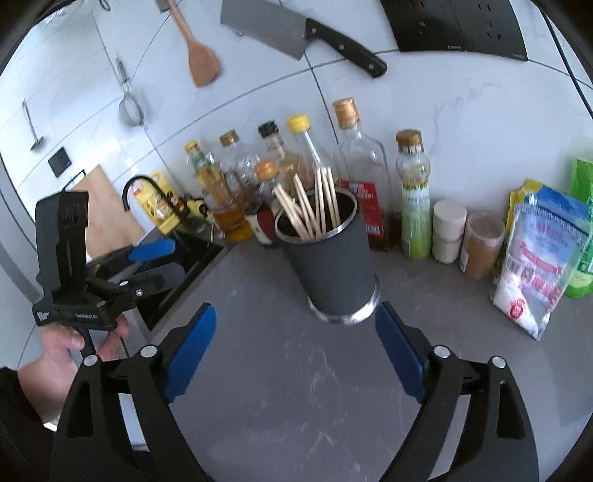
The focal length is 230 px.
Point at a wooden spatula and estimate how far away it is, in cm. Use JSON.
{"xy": [204, 67], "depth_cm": 32.5}
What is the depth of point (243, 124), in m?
0.418
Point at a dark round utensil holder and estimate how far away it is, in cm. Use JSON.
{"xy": [332, 266], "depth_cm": 23.9}
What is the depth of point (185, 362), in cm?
7.7
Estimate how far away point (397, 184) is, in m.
0.328
